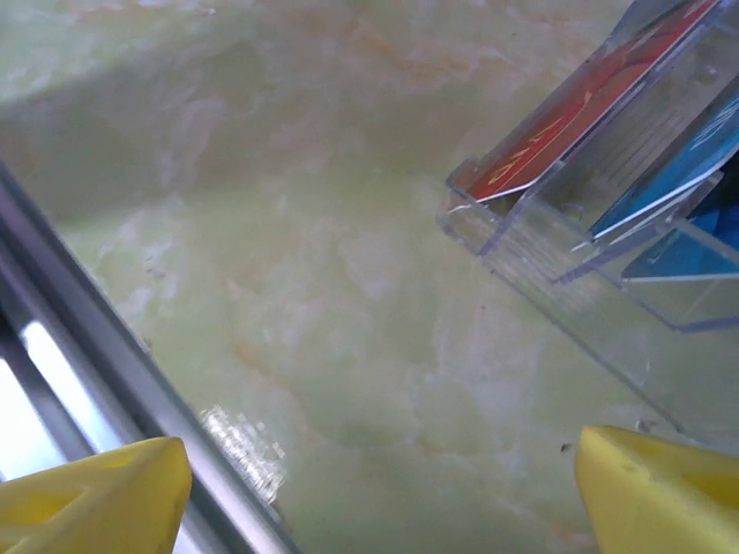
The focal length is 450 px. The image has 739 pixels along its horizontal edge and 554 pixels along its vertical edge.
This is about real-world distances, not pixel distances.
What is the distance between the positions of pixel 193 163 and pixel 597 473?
0.571ft

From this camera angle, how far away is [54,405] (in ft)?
0.515

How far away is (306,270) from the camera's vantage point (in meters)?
0.159

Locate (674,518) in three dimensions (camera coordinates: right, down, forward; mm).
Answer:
(44, 35, 64)

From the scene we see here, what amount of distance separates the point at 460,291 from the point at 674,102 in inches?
4.09

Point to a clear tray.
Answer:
(544,260)

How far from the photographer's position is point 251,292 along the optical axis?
0.524 ft

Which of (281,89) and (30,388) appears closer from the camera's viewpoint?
(30,388)

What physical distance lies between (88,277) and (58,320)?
0.019m

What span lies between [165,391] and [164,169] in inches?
3.59

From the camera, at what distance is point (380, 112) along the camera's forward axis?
177 mm

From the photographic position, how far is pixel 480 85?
0.173m

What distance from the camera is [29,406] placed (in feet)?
0.521

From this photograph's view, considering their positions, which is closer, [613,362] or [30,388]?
[613,362]

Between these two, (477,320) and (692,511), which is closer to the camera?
(692,511)

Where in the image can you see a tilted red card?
(554, 127)

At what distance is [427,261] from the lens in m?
0.153

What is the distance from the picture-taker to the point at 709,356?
12.9cm

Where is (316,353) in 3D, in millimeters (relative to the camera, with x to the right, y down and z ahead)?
(-18, 25, 148)
